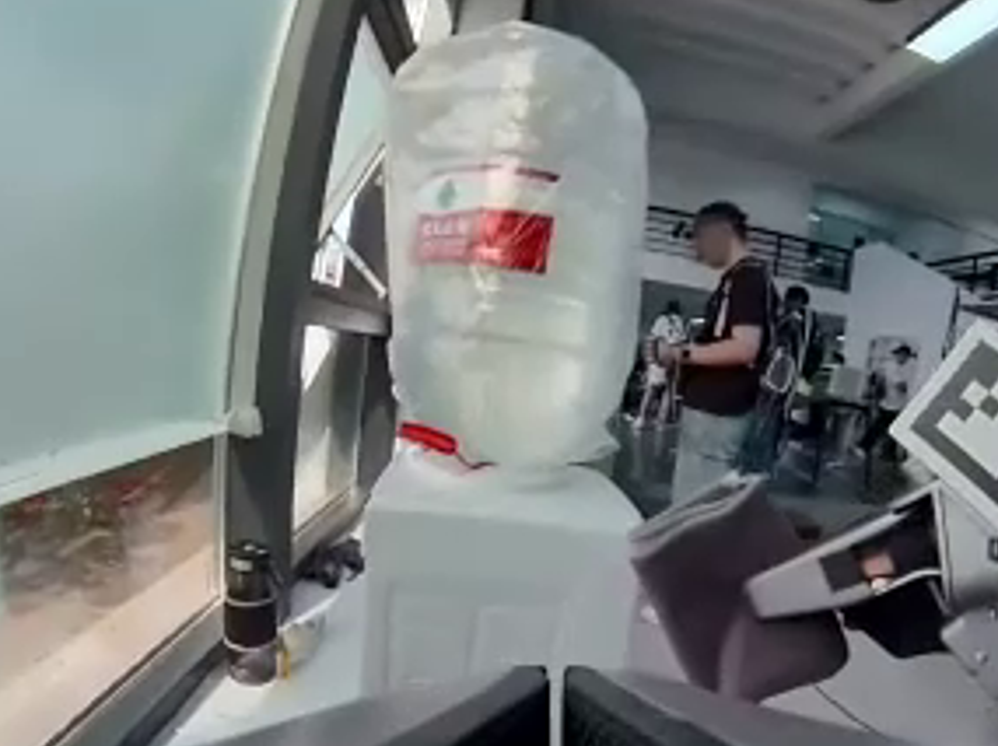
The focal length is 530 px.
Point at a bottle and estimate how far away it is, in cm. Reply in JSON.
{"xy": [516, 127], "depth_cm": 47.2}
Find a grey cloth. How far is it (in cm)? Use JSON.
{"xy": [695, 558], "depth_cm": 28.0}
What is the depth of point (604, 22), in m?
2.542
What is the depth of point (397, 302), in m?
0.545
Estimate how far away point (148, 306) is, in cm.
67.0
